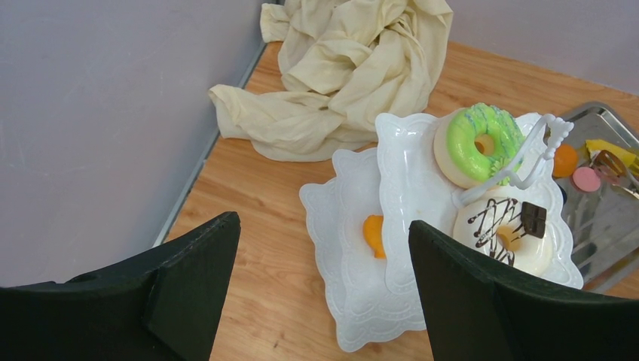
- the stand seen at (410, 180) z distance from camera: 26 cm
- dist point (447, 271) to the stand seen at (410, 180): 17 cm
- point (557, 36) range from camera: 57 cm
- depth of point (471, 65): 63 cm
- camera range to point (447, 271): 10 cm
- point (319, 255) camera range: 47 cm
